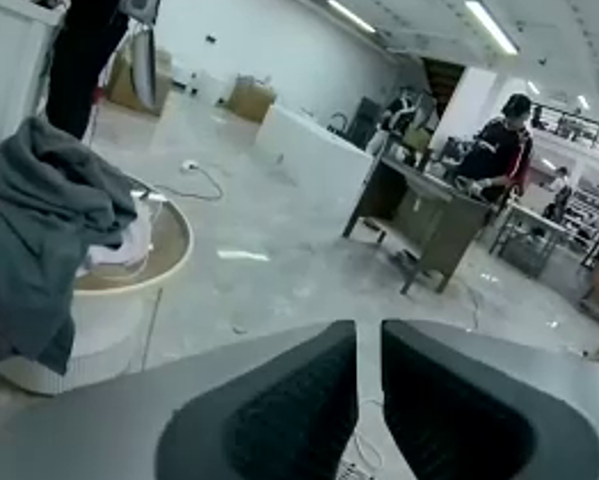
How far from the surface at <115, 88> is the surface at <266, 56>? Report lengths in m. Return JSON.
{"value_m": 2.47}
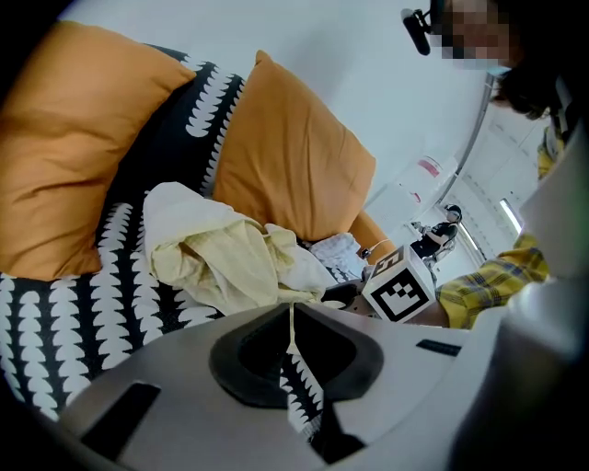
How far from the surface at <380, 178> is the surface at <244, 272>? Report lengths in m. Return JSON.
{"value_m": 1.02}
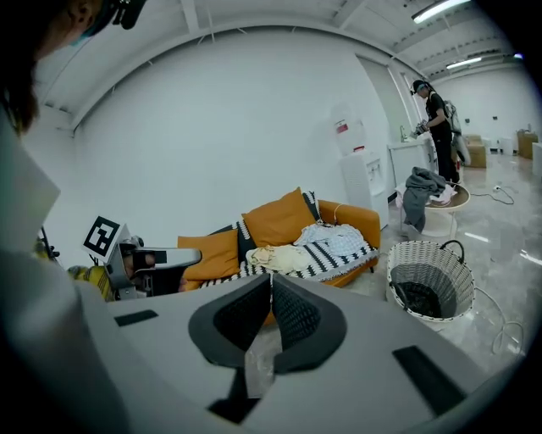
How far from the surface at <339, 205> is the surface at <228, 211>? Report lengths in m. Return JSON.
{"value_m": 0.88}
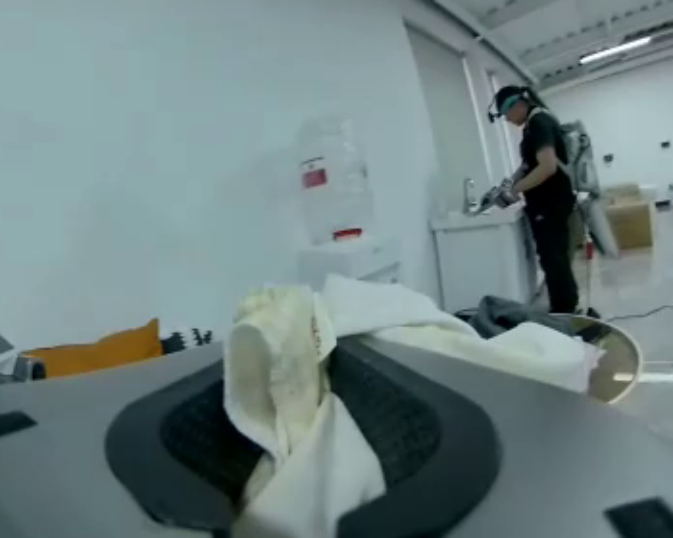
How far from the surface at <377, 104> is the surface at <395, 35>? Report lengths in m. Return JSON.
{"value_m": 0.73}
